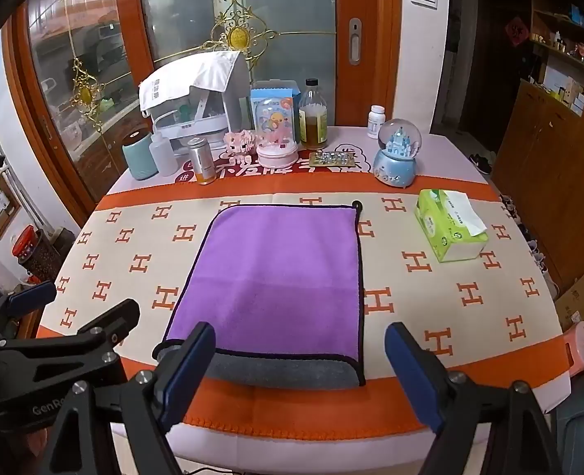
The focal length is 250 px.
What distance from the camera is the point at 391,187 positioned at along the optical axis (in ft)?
1.760

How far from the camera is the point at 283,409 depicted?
0.261 metres

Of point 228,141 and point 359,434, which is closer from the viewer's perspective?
point 359,434

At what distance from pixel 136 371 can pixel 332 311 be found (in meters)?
0.323

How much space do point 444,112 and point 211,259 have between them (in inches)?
145.51

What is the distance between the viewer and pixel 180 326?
1.122ft

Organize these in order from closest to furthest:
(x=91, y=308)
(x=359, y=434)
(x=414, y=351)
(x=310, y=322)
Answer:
(x=414, y=351) → (x=359, y=434) → (x=310, y=322) → (x=91, y=308)

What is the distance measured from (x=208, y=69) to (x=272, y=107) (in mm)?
212

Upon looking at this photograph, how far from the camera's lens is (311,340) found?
31.8 centimetres

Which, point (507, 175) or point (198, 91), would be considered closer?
point (198, 91)

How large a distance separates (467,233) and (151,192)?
730 millimetres

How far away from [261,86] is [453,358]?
728mm

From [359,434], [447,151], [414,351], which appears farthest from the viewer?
[447,151]

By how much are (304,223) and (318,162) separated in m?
0.223

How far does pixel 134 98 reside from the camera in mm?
1536

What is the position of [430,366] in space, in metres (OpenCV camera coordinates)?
(0.055, 0.050, 0.079)

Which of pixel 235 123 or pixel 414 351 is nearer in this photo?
pixel 414 351

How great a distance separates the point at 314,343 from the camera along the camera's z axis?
0.316 metres

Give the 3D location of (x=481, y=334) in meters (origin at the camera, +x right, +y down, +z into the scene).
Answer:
(0.300, 0.148, 0.291)

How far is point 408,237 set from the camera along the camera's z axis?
1.427 feet

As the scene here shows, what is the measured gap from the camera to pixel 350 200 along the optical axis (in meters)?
0.512

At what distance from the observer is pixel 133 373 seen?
29.1cm

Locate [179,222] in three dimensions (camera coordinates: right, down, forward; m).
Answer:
(-0.244, -0.034, 0.506)
